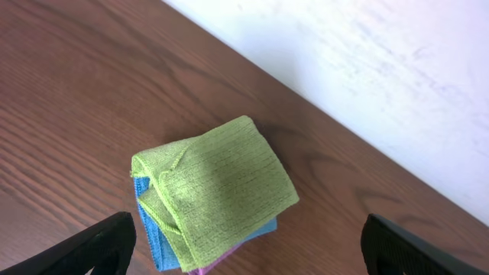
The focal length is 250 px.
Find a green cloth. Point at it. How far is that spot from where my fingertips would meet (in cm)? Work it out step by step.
Where the fingertips would meet: at (243, 225), depth ≈ 9.5 cm
Green cloth: at (221, 189), depth ≈ 25.9 cm
Forward = object depth − fingertip depth = 25.9 − 9.5 = 16.4 cm
Right of the fingertips ≈ -2.4 cm
Down from the fingertips ≈ 2.1 cm
Straight-line distance = √(forward² + right² + down²) = √(16.4² + (-2.4)² + 2.1²) = 16.7 cm
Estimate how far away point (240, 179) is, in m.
0.273
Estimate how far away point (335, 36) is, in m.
0.367
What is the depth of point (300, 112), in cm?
44.3
